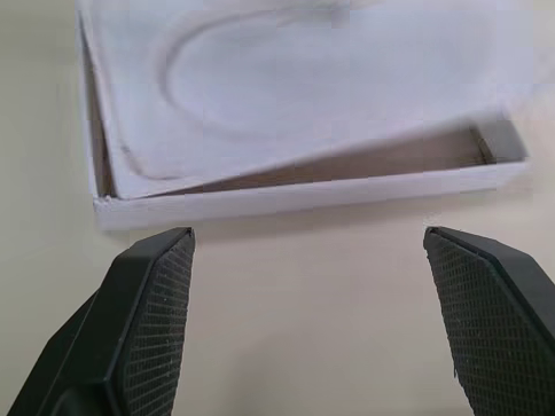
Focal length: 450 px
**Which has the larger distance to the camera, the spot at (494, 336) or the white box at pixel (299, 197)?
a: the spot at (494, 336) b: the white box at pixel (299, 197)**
b

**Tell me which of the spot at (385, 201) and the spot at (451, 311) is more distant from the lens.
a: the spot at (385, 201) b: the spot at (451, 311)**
a

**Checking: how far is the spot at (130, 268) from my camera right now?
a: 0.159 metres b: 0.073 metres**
b

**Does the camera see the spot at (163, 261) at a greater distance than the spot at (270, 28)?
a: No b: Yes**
a

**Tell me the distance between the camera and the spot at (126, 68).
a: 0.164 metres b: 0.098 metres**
a

